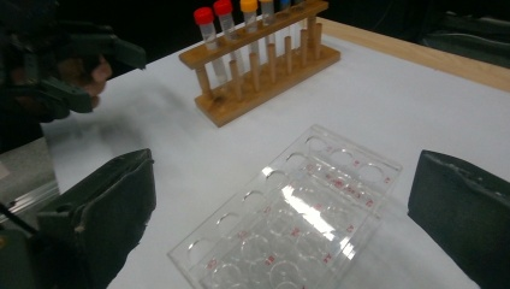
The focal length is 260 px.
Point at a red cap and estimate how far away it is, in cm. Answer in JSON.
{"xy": [205, 16], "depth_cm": 30.3}
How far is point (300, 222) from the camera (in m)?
0.173
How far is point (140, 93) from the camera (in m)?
0.442
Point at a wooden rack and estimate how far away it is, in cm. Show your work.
Location: (271, 76)
Edge pixels: (203, 88), (320, 39)
Size in pixels = sqrt((320 - 203)^2 + (88 - 39)^2) = 127 px
Actual size: about 19.0 cm
Depth = focal length * actual size / size in pixels = 260 * 19.0 / 127 = 38.9 cm
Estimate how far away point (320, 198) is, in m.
0.183
